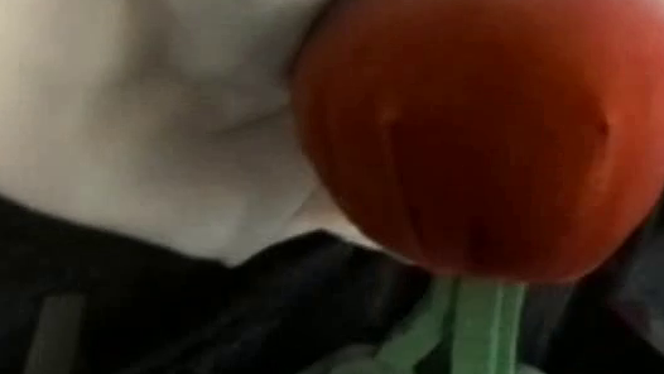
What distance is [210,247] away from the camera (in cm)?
23.2

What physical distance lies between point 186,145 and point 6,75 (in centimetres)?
4.8

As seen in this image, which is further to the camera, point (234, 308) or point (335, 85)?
point (234, 308)

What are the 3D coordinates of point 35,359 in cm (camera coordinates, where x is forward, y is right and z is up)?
(12.7, -4.2, -2.5)

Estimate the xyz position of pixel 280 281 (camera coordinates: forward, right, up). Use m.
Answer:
(0.269, -0.015, -0.027)

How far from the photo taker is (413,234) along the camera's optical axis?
7.69 inches

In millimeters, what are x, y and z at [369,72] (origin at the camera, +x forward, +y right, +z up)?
(186, 7, 22)

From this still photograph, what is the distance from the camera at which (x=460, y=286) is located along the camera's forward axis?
9.59 inches

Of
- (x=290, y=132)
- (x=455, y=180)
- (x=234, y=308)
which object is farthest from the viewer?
(x=234, y=308)

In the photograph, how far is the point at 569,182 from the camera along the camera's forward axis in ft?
0.60

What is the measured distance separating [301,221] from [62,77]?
0.08 m

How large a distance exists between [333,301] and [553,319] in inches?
2.92

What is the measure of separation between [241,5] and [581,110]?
70 mm

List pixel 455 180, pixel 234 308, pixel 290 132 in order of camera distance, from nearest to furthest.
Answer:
pixel 455 180
pixel 290 132
pixel 234 308

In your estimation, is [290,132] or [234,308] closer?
[290,132]

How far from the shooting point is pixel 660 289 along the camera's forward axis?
1.048ft

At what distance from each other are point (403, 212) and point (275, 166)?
49 millimetres

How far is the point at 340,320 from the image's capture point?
0.917 ft

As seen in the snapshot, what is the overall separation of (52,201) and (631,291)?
0.20 m

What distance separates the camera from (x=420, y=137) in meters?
0.18

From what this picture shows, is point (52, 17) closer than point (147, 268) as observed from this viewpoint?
Yes

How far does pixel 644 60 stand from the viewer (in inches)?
7.15

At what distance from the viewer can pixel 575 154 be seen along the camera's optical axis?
180mm
